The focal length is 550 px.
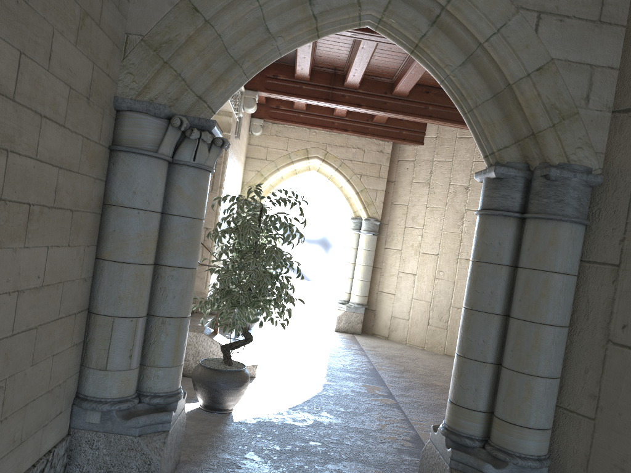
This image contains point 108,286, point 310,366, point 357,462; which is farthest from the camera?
point 310,366

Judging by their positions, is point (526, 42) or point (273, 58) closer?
point (526, 42)

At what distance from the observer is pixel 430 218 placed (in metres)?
7.89

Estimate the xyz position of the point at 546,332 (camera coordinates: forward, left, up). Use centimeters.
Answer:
(239, -101, -31)

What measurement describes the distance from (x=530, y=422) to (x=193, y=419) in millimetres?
2121

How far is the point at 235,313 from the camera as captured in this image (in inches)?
140

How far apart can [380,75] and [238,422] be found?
448cm

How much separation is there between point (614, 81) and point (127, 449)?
265 cm

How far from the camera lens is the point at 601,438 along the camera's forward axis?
7.69ft

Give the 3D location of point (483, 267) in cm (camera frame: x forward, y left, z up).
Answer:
(258, -79, -3)

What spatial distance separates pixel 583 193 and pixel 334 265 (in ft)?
25.4

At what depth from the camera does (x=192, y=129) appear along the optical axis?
2.41 meters

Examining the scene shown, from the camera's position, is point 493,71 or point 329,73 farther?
point 329,73

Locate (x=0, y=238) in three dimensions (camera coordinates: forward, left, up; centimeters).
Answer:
(154, 89, 7)

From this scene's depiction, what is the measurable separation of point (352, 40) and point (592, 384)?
4220mm

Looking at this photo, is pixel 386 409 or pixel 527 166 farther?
pixel 386 409

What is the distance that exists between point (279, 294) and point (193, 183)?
4.79 ft

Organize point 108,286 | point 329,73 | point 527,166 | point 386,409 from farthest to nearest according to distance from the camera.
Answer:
point 329,73 > point 386,409 > point 527,166 > point 108,286

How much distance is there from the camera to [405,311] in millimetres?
8038

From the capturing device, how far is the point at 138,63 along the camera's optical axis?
2.29 meters

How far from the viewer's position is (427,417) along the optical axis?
4418mm

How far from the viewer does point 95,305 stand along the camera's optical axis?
230cm

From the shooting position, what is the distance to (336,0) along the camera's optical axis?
2475mm
